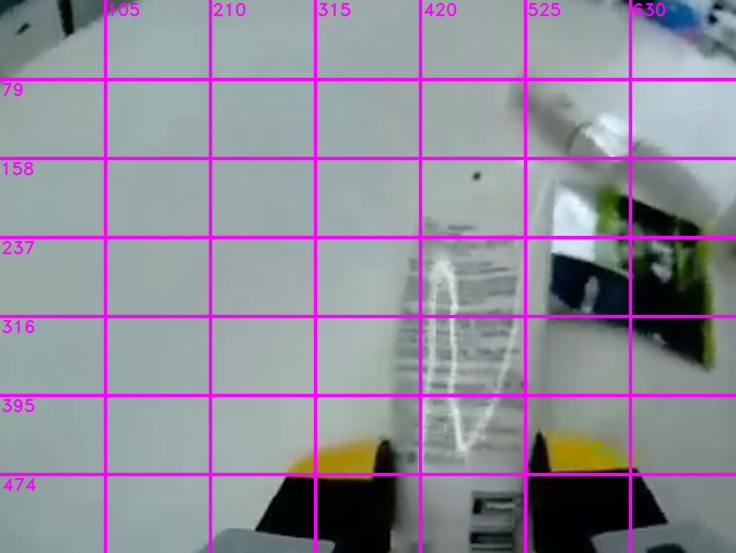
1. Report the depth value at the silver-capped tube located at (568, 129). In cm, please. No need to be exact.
approx. 26cm
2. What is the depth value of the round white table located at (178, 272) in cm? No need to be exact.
approx. 22cm
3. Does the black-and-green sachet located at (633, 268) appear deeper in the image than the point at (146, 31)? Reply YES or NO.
NO
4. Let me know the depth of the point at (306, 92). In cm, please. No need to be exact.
approx. 32cm
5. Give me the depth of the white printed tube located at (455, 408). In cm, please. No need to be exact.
approx. 11cm
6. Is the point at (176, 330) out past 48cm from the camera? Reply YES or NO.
NO
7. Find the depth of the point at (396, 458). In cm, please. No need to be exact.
approx. 11cm
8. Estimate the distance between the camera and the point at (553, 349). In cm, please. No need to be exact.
approx. 19cm
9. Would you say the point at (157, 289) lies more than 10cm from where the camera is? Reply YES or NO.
YES
